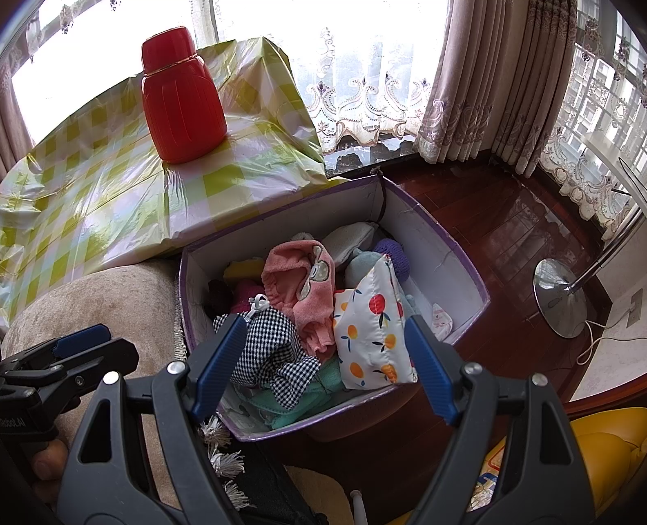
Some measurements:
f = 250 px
Depth estimate for the spot at pixel (139, 178), please. I need it in m. Round it. approx. 0.33 metres
Depth reading at the white fruit-print pouch @ (371, 331)? I need it in m. Round it. approx. 0.22 metres
Where along the depth axis is the green-checked plastic cloth @ (117, 193), counting from the camera? I need it in m. Round it. approx. 0.32 metres
How far into the scene is the red flask @ (179, 99), counting from the camera? I need it in m. Round it. approx. 0.25 metres
Tell me the distance between the camera and the black-and-white checked drawstring pouch @ (273, 348). I need it in m. Round it. approx. 0.22 metres
Guess how far the pink fleece garment @ (302, 283) is from the lens. I need it in m. Round it. approx. 0.30 metres
